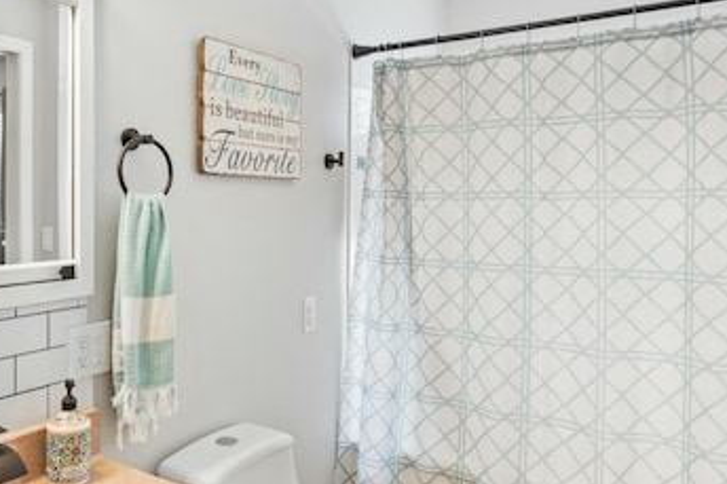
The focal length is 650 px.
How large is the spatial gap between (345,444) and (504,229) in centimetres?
92

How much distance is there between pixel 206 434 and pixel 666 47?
5.40 feet

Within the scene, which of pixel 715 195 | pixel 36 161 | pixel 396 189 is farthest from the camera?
pixel 396 189

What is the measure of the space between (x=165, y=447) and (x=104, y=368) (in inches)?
11.5

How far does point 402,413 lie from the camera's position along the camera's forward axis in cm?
225

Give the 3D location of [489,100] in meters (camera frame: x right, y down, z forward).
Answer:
(0.38, -0.44, 2.16)

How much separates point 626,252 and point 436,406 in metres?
0.75

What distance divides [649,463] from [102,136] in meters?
1.73

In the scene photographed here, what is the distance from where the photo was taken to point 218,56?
1672 mm

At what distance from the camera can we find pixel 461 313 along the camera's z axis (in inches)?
85.8

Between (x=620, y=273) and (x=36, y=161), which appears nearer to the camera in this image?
(x=36, y=161)

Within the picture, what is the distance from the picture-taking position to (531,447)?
210 centimetres

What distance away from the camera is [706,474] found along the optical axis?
191 cm

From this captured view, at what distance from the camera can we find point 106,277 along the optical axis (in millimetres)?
1381

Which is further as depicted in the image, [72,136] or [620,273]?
[620,273]

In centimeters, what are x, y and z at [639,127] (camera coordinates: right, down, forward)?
(76, -32, 199)

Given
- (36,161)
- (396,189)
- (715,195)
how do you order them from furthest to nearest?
1. (396,189)
2. (715,195)
3. (36,161)

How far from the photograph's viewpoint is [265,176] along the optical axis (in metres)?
1.88

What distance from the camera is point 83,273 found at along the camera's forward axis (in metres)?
1.29

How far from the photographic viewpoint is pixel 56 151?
1.26 metres

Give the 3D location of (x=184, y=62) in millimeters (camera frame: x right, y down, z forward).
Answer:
(-448, -445, 1592)

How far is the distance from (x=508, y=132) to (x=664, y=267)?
0.59 metres
